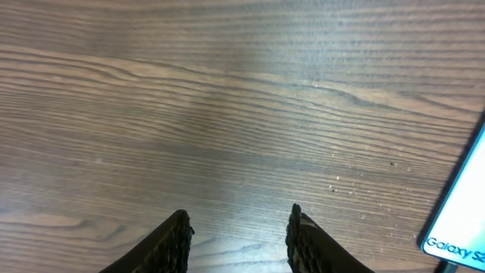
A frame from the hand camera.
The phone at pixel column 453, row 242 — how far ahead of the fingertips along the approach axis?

0.093 m

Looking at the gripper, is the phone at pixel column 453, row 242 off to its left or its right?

right

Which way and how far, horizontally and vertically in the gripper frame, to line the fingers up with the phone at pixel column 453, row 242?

0.199 m to the right; 0.119 m down

